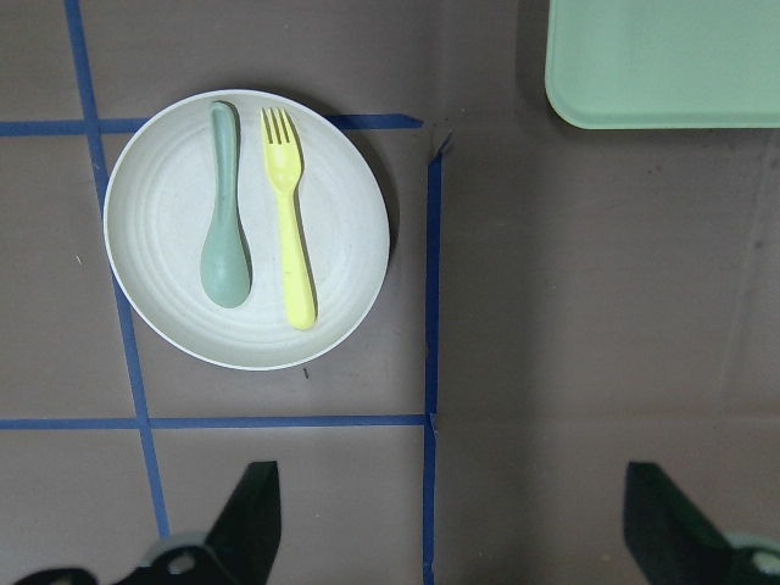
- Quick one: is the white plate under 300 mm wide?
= yes
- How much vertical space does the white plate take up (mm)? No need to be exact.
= 20
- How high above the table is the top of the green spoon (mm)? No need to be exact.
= 16
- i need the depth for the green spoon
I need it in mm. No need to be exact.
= 420
